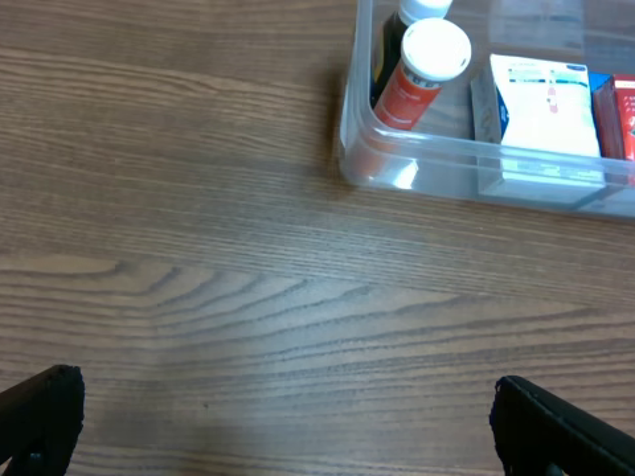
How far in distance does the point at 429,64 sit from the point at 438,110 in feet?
0.565

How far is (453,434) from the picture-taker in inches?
12.02

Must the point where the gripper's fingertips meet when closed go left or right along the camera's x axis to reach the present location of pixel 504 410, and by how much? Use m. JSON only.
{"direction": "right", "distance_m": 0.048}

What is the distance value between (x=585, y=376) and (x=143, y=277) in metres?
0.334

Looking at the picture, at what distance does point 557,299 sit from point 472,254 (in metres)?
0.075

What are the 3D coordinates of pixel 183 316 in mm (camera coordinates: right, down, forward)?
(-94, 55, 293)

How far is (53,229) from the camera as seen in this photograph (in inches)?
11.49

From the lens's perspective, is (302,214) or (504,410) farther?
(302,214)

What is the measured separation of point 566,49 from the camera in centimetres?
35.0

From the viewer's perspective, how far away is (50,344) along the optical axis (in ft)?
0.894

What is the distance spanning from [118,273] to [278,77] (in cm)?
20.1

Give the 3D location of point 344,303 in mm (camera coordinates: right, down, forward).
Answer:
(19, 48, 316)

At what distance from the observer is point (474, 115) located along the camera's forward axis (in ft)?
1.240

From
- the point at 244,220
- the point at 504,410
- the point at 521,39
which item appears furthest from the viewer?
the point at 521,39

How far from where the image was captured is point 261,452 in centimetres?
28.0

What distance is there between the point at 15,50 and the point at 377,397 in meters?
0.383

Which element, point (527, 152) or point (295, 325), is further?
point (295, 325)

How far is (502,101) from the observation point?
1.105 feet

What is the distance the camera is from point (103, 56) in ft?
1.092

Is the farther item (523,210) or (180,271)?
(523,210)

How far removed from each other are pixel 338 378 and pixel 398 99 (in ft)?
0.613

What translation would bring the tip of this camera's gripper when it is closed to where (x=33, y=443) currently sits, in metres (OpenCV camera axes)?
(-0.045, 0.004, -0.020)

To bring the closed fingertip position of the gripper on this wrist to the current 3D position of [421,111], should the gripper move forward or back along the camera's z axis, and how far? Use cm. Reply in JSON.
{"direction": "forward", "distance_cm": 15.3}

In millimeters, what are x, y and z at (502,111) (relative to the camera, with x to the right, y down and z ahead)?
(139, -95, 334)

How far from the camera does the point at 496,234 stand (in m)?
0.353

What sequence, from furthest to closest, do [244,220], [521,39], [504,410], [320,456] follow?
[521,39]
[244,220]
[320,456]
[504,410]

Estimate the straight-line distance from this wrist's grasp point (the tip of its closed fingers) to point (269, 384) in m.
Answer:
0.209
